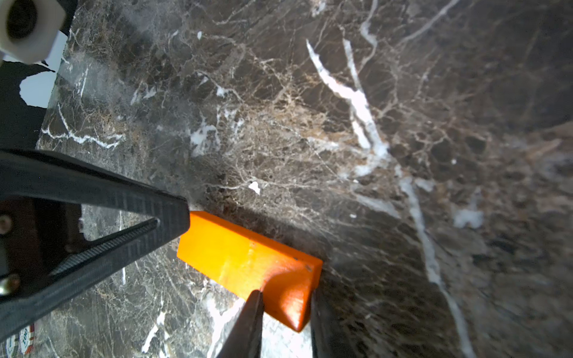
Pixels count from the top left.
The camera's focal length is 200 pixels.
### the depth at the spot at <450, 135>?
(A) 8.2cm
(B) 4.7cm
(A)

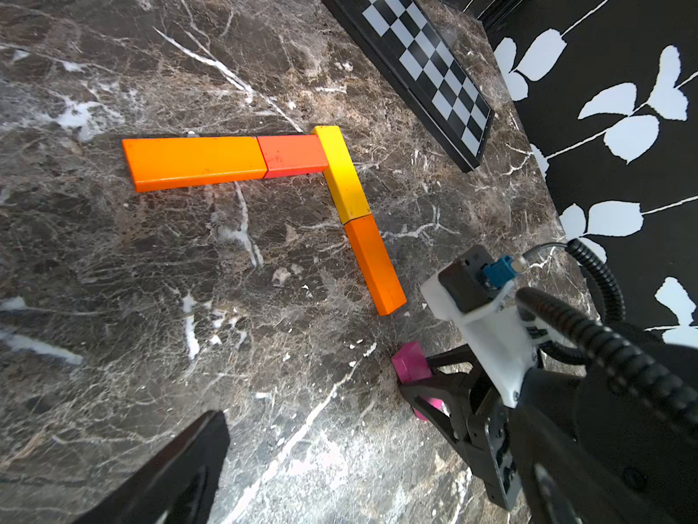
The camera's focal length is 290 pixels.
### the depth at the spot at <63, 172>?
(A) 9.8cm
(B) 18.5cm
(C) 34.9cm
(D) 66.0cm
(B)

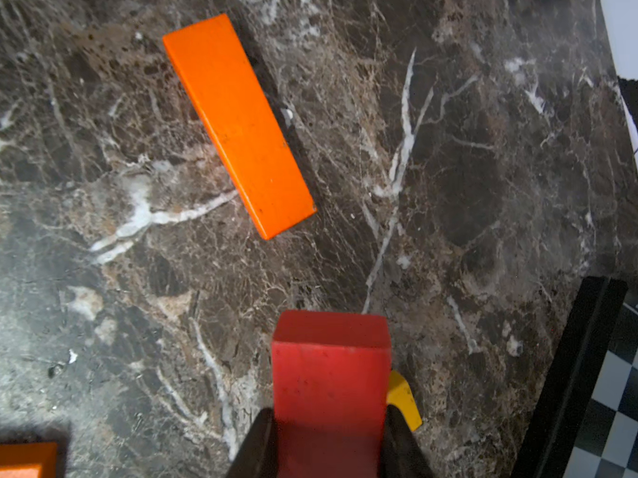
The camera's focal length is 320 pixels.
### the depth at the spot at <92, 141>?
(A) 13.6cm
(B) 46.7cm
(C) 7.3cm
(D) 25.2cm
(A)

